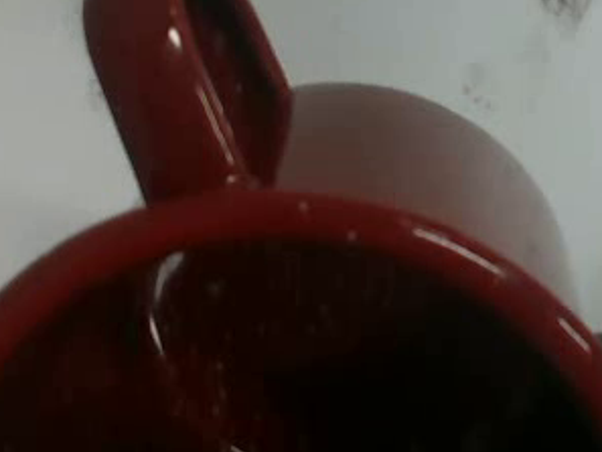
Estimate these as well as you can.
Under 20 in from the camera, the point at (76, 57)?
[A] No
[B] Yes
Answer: [B]
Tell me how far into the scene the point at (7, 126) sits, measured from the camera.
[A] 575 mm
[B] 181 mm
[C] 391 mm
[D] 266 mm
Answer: [C]
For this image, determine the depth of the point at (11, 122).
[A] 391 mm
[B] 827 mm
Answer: [A]
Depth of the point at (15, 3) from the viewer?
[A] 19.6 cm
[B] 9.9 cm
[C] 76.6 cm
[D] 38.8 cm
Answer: [D]
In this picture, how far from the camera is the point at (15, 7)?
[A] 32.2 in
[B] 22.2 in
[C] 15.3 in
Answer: [C]
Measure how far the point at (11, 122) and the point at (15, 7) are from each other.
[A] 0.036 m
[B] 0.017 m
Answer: [A]
